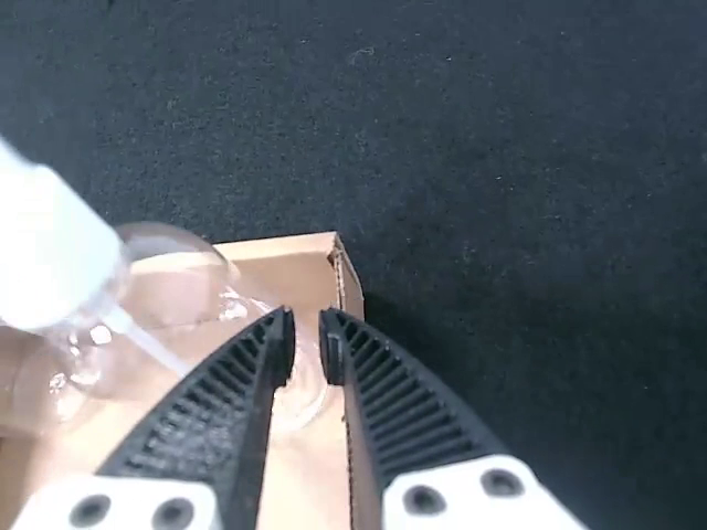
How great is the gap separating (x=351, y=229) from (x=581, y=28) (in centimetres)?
13.2

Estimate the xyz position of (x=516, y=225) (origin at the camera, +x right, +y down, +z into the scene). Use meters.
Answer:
(0.064, -0.013, 0.189)

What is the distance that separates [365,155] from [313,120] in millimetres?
33

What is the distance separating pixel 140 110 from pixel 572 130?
207mm

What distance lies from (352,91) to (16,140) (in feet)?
0.619

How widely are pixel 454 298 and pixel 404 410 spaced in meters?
0.094

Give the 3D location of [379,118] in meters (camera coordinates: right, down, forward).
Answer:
(0.014, -0.063, 0.223)

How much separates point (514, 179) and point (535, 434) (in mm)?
94

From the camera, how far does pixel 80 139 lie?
0.862 feet

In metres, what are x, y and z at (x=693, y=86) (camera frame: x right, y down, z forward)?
(0.134, -0.067, 0.193)

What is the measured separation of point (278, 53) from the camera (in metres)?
0.252

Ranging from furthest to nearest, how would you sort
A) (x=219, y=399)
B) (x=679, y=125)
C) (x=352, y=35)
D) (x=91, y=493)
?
(x=352, y=35) → (x=679, y=125) → (x=219, y=399) → (x=91, y=493)

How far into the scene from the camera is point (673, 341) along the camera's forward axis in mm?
162

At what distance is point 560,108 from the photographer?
20.3cm

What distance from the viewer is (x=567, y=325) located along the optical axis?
0.562ft

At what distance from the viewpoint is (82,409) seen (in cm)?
20.3

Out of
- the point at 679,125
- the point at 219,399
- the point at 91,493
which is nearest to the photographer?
the point at 91,493

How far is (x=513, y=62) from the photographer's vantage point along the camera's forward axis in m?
0.217

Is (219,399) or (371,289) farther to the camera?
(371,289)

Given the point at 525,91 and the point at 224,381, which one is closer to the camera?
the point at 224,381

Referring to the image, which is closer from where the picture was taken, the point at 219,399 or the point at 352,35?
the point at 219,399

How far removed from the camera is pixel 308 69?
24.4 centimetres

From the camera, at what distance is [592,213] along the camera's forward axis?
184 mm
